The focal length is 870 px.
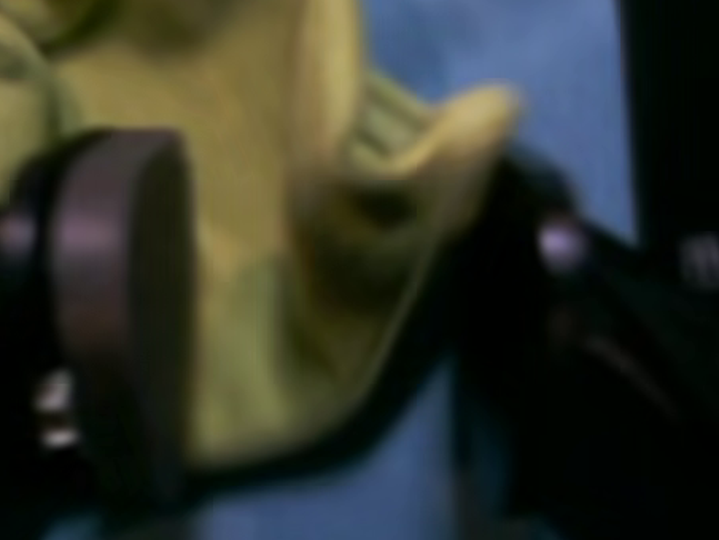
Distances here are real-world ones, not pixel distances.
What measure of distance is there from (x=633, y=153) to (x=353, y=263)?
0.041 meters

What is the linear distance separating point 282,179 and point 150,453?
0.048 metres

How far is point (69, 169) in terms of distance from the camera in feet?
0.291

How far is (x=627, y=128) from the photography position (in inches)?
4.68

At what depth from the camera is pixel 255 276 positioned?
4.77 inches

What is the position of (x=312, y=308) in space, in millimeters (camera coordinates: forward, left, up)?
(117, 7, -5)

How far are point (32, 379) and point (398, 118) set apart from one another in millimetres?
57

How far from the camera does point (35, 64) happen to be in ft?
0.417

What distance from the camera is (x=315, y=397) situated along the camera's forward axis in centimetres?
12.2

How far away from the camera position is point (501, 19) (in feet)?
0.408

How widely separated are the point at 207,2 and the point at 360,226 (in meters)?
0.044

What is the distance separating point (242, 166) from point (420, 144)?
0.109ft

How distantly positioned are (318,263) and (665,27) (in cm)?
5.3

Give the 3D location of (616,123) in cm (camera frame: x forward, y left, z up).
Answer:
(11.9, -3.4, 2.0)

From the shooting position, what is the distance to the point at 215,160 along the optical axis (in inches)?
5.11

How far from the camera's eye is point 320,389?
4.80 inches

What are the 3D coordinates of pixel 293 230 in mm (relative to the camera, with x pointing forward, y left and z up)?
(115, 9, 5)

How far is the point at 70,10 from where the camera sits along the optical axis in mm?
128
